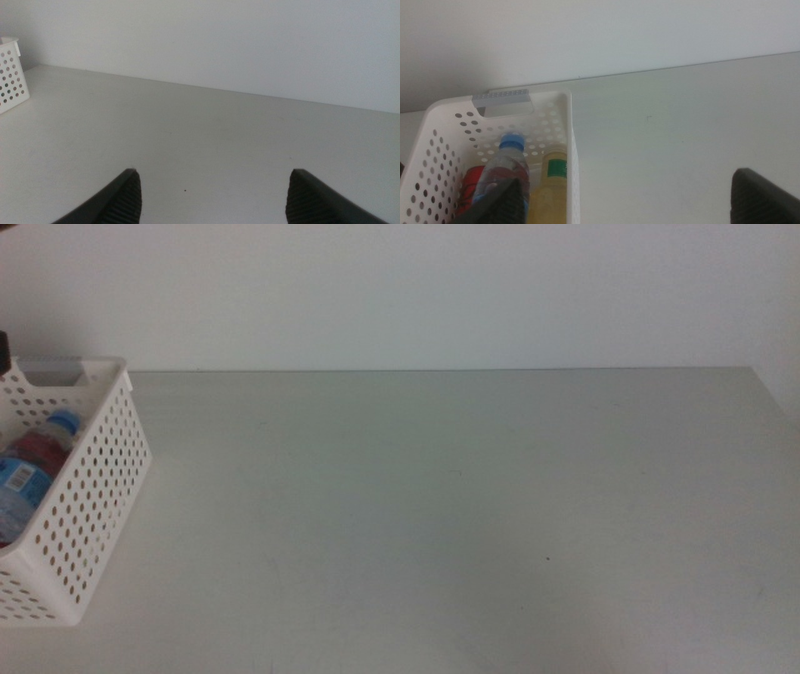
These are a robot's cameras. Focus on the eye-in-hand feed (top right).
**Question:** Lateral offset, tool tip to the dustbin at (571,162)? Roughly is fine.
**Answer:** left: 6cm

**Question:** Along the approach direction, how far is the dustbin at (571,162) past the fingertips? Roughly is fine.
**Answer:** 22cm

